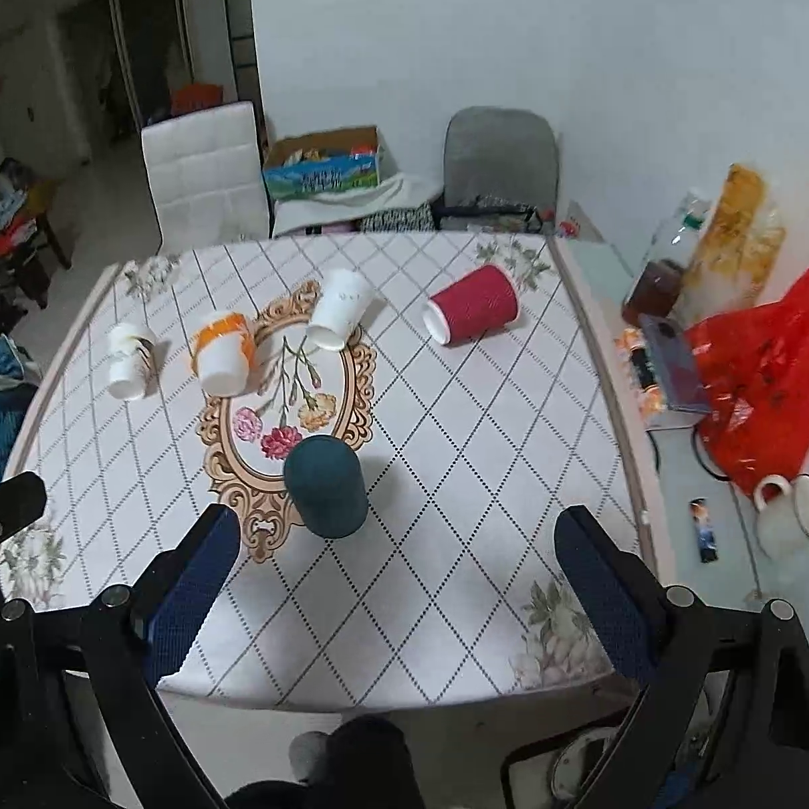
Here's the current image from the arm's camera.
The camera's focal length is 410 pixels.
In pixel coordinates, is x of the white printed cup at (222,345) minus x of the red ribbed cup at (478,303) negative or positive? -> negative
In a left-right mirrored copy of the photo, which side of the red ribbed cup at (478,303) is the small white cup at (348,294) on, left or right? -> right
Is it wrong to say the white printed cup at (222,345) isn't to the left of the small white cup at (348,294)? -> yes
